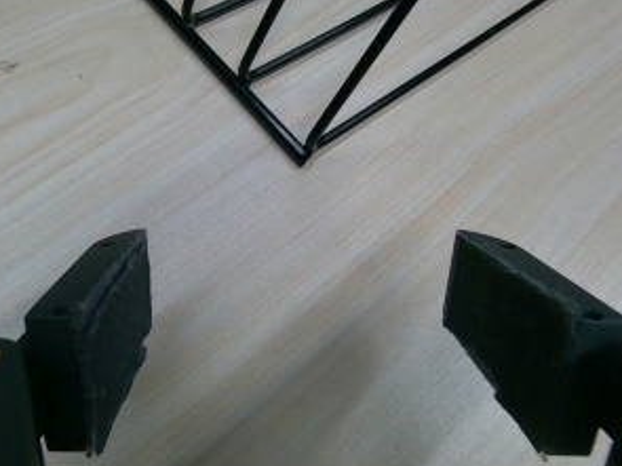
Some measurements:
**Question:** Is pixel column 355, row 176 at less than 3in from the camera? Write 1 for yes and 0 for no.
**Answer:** 0

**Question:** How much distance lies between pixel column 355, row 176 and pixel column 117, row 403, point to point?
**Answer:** about 3.9in

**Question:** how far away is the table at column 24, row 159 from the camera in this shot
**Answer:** about 4.9in

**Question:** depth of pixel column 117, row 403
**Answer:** about 2.8in

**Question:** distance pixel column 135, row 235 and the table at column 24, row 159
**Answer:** about 2.7in

